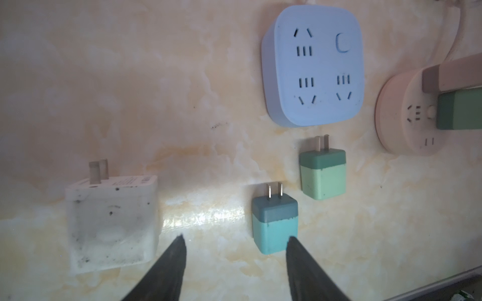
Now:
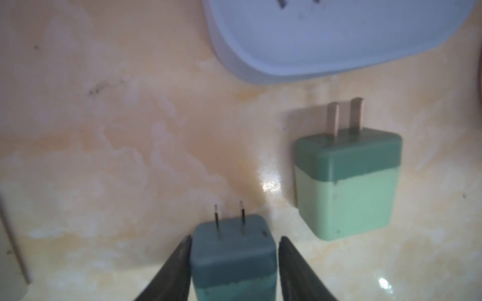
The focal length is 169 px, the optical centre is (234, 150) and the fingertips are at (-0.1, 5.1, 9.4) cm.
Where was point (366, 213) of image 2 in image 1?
[334, 185]
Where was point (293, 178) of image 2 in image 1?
[300, 173]
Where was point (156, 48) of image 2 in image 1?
[243, 109]
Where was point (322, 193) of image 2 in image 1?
[316, 175]
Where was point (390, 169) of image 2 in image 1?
[342, 164]
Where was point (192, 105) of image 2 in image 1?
[255, 135]
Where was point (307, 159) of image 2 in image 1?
[307, 160]
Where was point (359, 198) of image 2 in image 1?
[331, 177]
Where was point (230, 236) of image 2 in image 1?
[273, 199]
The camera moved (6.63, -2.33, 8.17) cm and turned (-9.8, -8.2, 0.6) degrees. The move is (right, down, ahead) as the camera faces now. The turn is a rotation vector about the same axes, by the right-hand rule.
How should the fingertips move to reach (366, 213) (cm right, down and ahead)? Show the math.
In image 1: (334, 185)
Lens distortion: small
With the camera's turn undone = (334, 185) rotated by (9.8, 8.2, -0.6) degrees = (368, 156)
Parallax in y = 156 - 213 = -57 px
Pixels from centre = 156 - 150 = 6 px
Depth = (focal length × move down - pixels from centre × move ahead) / parallax = (169 × (-2.33) - 6 × 8.17) / (-57) = (-393.77 - 49.02) / (-57) = -442.79 / (-57) = 7.8 cm
Right of the camera ≈ 6.1 cm
Down from the camera ≈ 2.7 cm
Offset = (right, down, depth) - fingertips = (6.1, 2.7, 7.8) - (-0.1, 5.1, 9.4) = (6.2, -2.4, -1.6) cm
Is that point where the fingertips would close? no
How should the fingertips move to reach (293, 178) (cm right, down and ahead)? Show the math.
In image 1: (300, 173)
Lens distortion: small
With the camera's turn undone = (300, 173) rotated by (9.8, 8.2, -0.6) degrees = (329, 144)
Parallax in x = 329 - 293 = 36 px
Pixels from centre = 329 - 234 = 95 px
Depth = (focal length × move right - pixels from centre × move ahead) / parallax = (169 × 6.63 - 95 × 8.17) / 36 = (1120.47 - 776.15) / 36 = 344.32 / 36 = 9.6 cm
Right of the camera = (x - centre x) × depth / focal length = (293 - 234) × 9.6 / 169 = 3.4 cm
Down from the camera = (y - centre y) × depth / focal length = (178 - 150) × 9.6 / 169 = 1.6 cm
Offset = (right, down, depth) - fingertips = (3.4, 1.6, 9.6) - (-0.1, 5.1, 9.4) = (3.5, -3.5, 0.2) cm
Is that point where the fingertips would close? no
